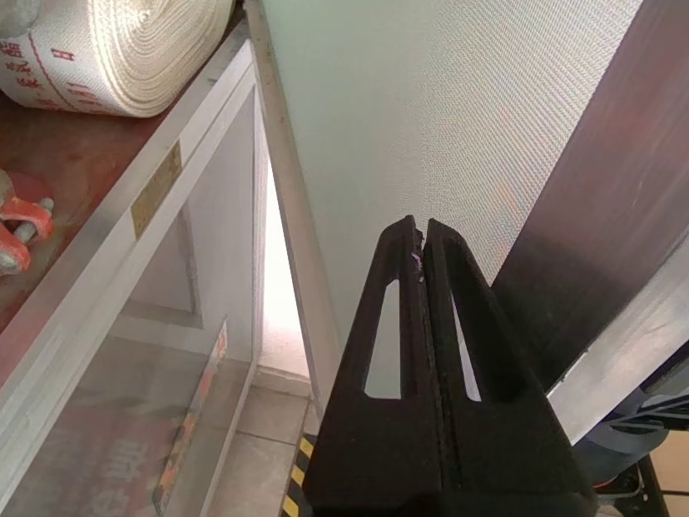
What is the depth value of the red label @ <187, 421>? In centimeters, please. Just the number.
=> 75.3
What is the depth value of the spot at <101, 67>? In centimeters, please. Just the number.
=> 39.8
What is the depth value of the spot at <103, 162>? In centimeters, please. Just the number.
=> 44.0
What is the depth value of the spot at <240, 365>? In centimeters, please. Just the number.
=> 108.1
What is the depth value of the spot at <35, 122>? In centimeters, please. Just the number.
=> 45.2
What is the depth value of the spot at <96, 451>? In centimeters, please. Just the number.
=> 47.9
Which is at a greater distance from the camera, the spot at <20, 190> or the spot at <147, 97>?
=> spot at <147, 97>
